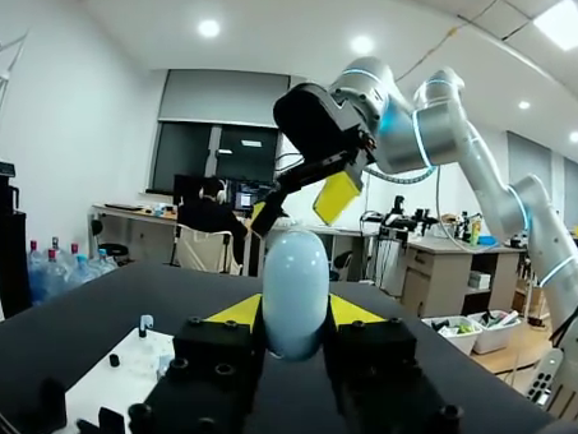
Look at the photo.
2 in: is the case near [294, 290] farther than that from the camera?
Yes
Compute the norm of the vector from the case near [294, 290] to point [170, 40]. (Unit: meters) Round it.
approx 2.92 m
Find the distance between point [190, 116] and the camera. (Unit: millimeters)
2933 mm, roughly.
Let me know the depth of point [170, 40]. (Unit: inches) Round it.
Maybe 82 in.
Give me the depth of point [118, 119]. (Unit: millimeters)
The camera is 2389 mm from point [118, 119].
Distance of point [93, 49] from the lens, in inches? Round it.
It's about 65 in away.
